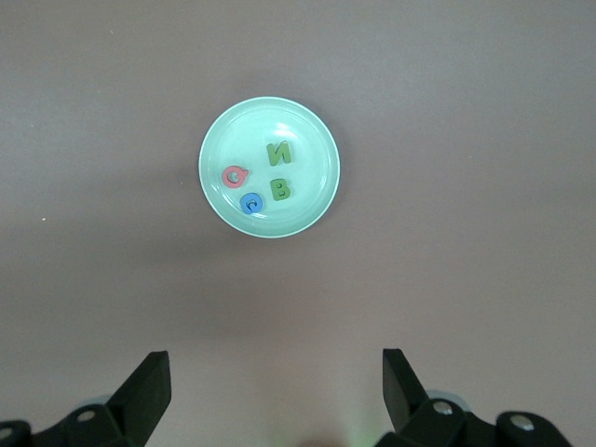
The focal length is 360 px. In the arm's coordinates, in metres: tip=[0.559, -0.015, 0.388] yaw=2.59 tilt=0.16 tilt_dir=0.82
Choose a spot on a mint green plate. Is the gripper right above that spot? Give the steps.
Mint green plate: at (276, 149)
Where the gripper would land: (297, 196)
Gap right in the picture ~ -0.030 m
Gap up in the picture ~ 0.068 m
Picture right, in the arm's axes = (cos(yaw), sin(yaw)) = (cos(2.59), sin(2.59)) = (-0.852, 0.524)
Picture up, in the arm's axes = (-sin(yaw), cos(yaw)) = (-0.524, -0.852)
Move = gap right * picture right + gap up * picture up = -0.030 * (-0.852, 0.524) + 0.068 * (-0.524, -0.852) = (-0.010, -0.074) m
New position = tip + move = (0.559, -0.015) + (-0.010, -0.074) = (0.549, -0.089) m
Distance to move = sqrt((-0.010)**2 + (-0.074)**2) = 0.075 m
Lined up (within 0.02 m)? 0.075 >= 0.02, so no
